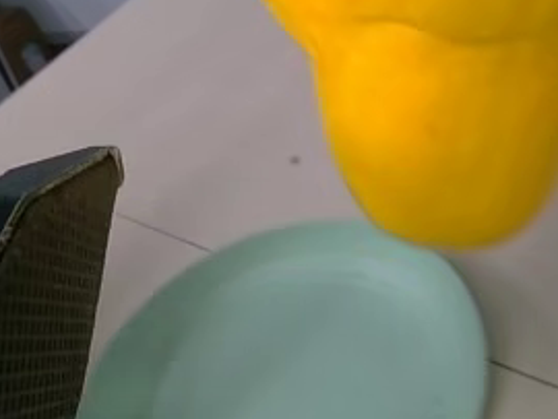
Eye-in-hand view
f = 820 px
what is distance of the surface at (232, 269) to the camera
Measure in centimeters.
42.4 cm or so.
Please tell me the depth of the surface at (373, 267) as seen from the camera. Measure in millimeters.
384 mm or so.
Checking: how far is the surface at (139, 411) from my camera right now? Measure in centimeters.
About 38.6 cm from the camera.
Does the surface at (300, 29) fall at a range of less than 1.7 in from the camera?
no
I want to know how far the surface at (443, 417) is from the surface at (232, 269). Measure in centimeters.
About 14.4 cm apart.
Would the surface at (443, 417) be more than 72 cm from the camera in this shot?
no
